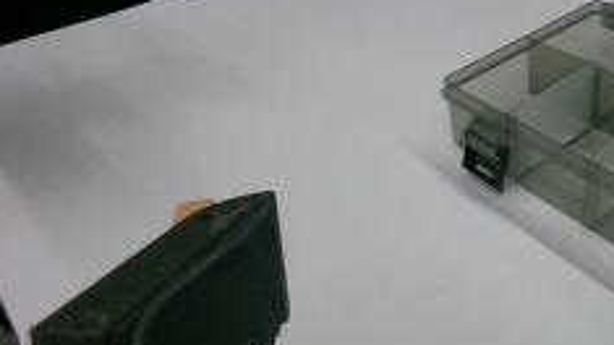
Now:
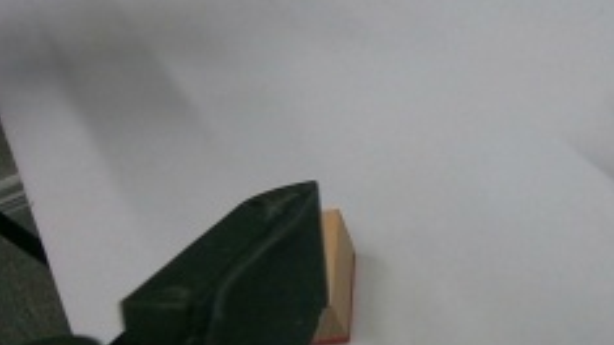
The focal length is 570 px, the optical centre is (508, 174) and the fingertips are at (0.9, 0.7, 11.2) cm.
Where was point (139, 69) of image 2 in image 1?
[62, 134]
